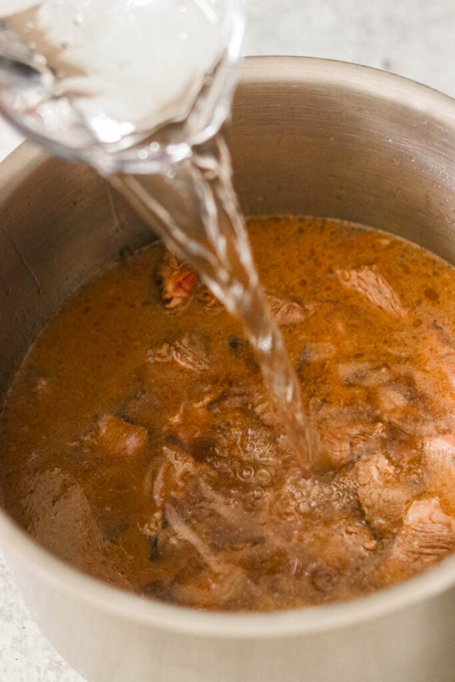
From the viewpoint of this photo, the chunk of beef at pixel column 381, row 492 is 57.3 cm away.
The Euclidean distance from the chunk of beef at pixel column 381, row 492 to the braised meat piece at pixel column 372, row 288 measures 11.7 cm.
